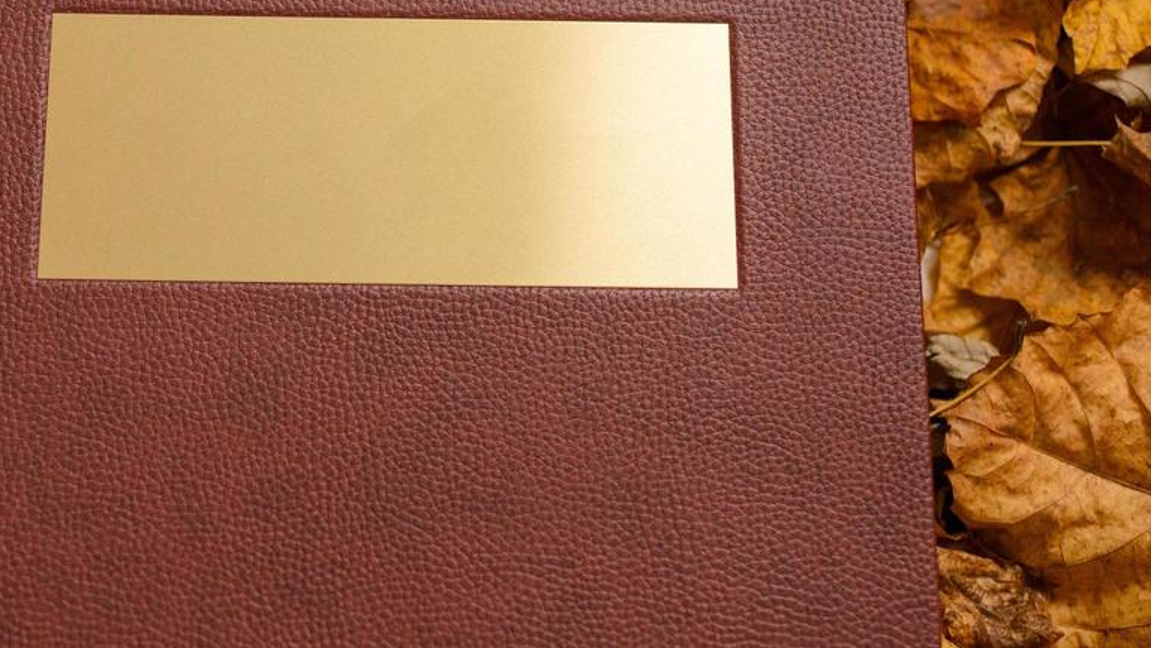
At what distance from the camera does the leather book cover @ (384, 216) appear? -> 47.5 cm
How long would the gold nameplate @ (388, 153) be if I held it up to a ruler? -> 19.7 cm
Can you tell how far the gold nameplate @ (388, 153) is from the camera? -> 47.7 cm
